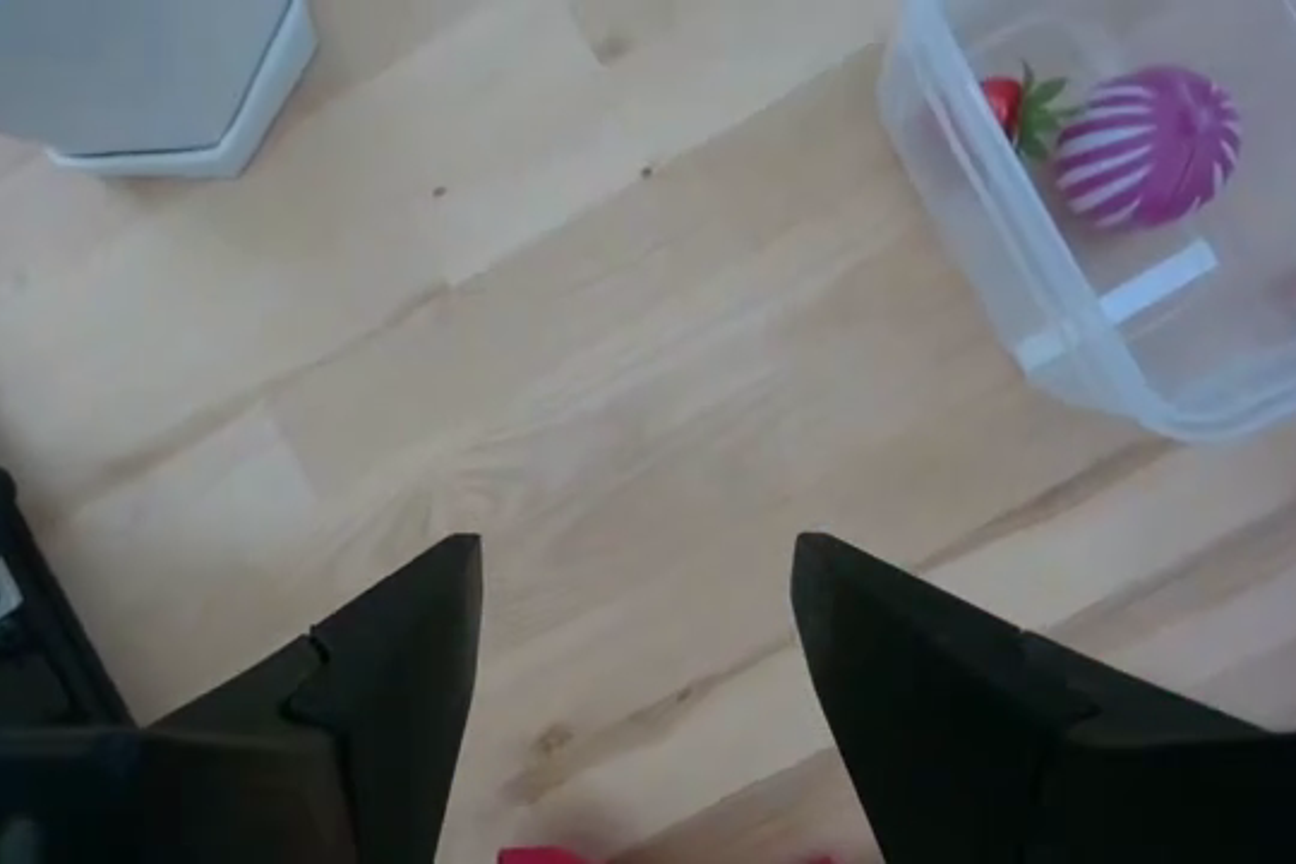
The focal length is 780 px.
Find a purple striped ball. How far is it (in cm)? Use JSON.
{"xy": [1150, 142], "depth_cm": 25.7}
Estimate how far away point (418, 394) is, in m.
0.321
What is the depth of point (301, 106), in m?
0.321
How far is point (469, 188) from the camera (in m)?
0.317
